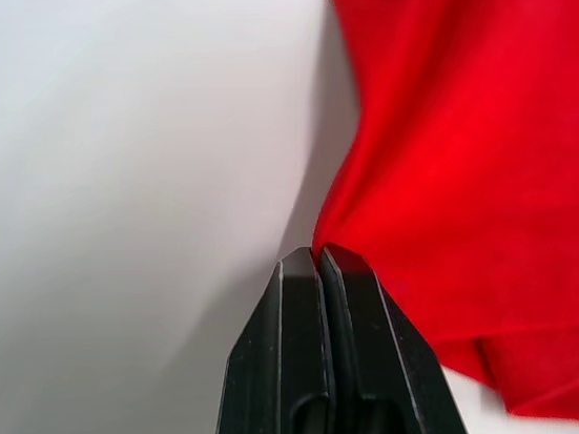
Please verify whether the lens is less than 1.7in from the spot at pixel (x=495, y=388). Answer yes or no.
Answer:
no
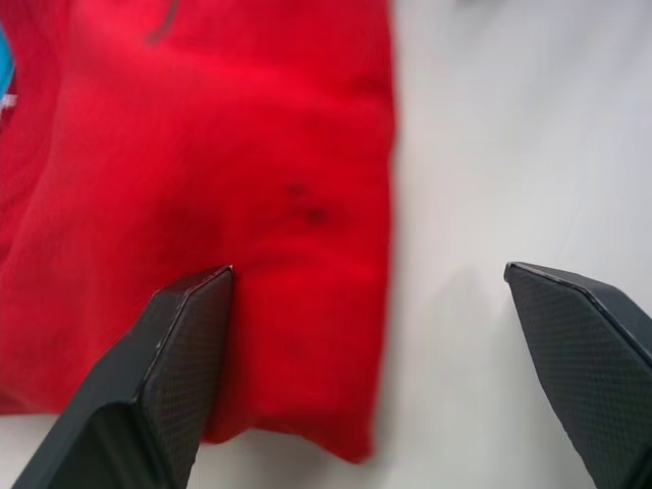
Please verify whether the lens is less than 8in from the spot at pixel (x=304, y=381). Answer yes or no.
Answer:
yes
